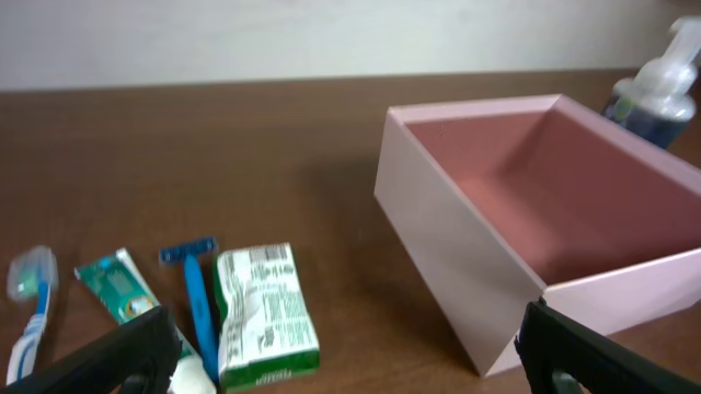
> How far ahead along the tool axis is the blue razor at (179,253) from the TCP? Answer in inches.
Approx. 6.0 in
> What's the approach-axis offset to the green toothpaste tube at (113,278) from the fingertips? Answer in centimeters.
Approx. 12.2 cm
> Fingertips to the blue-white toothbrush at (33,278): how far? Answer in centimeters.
Approx. 25.5 cm
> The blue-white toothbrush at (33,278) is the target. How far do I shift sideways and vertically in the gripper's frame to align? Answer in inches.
8.4 in left, 3.2 in down
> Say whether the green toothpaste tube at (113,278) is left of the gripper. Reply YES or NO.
YES
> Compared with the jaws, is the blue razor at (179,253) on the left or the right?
Left
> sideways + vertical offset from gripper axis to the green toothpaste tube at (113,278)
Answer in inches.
6.4 in left, 3.3 in down
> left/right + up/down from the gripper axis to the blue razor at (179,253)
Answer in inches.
5.2 in left, 3.3 in down
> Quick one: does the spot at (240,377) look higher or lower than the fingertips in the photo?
Lower
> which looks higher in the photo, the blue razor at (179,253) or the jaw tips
The blue razor at (179,253)
